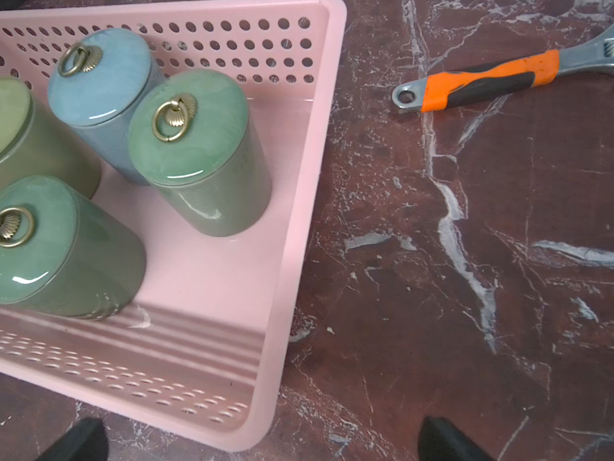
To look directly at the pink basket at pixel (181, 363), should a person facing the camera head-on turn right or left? right
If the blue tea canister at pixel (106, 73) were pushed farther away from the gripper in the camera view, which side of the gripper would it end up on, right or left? left
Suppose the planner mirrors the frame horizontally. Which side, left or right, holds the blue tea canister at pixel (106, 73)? right
